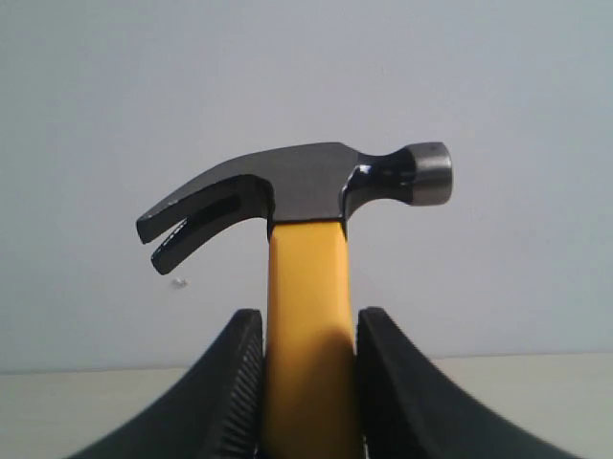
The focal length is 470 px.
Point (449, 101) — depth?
486 millimeters
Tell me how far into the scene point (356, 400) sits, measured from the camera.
96 millimeters
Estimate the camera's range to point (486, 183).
508 millimeters
